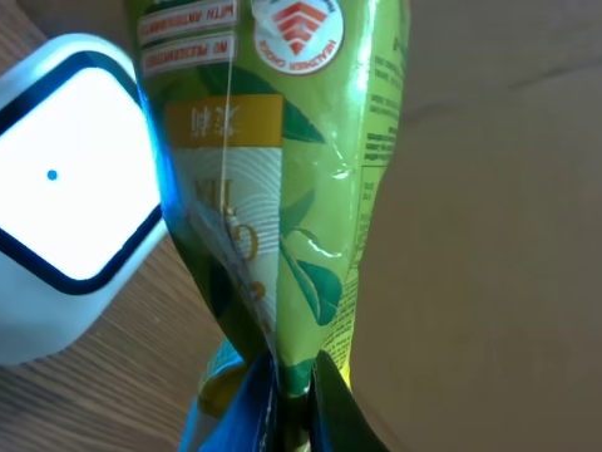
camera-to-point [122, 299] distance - 251 millimeters.
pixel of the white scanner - [34, 239]
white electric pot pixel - White electric pot not visible.
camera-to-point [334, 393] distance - 71 millimeters.
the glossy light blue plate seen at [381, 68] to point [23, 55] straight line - No glossy light blue plate in view.
